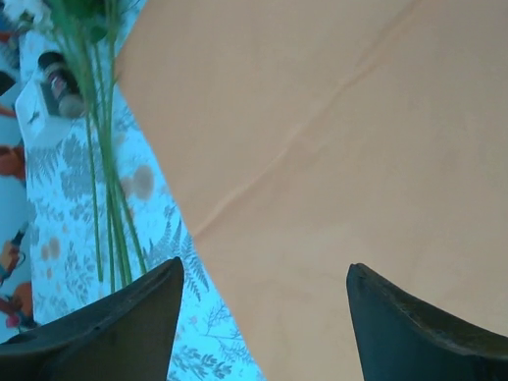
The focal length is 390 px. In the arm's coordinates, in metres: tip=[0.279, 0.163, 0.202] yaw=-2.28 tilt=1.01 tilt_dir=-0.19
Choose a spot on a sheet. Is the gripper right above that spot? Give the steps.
Sheet: pixel (387, 128)
Where the gripper would land: (417, 238)
Error right in the image ≈ -0.023 m
Error up in the image ≈ 0.087 m
Image right, in the arm's axes = (cos(yaw), sin(yaw)) = (cos(-2.28), sin(-2.28)) = (-0.651, -0.759)
Image up, in the arm's axes = (-sin(yaw), cos(yaw)) = (0.759, -0.651)
Move = error right × image right + error up × image up = -0.023 × (-0.651, -0.759) + 0.087 × (0.759, -0.651) = (0.081, -0.039) m
Goal = tip + move = (0.279, 0.163) + (0.081, -0.039) = (0.360, 0.124) m
Length of the move = √(0.081² + (-0.039)²) = 0.090 m
Lined up (within 0.02 m)? 0.090 ≥ 0.02, so no
